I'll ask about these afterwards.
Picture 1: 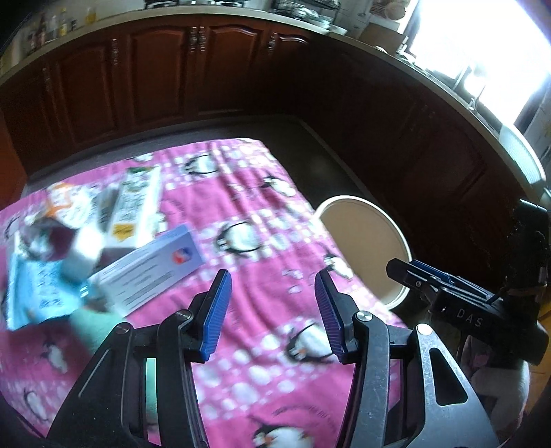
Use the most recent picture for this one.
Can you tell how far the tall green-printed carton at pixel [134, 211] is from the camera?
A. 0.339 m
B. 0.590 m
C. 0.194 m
C
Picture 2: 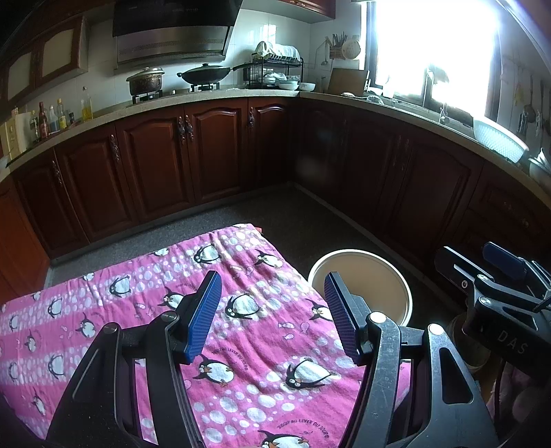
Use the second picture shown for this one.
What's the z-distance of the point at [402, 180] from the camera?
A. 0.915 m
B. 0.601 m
A
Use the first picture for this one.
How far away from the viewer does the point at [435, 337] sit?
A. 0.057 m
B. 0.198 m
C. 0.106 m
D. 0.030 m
A
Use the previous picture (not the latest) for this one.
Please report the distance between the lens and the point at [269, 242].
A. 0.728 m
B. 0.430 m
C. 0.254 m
C
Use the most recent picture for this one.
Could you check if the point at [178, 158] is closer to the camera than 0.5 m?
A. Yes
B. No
B
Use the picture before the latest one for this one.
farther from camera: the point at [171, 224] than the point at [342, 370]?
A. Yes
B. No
A
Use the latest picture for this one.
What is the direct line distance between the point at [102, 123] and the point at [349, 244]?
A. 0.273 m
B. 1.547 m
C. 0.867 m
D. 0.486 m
B
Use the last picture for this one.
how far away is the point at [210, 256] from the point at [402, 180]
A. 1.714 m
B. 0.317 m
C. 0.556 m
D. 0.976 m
D
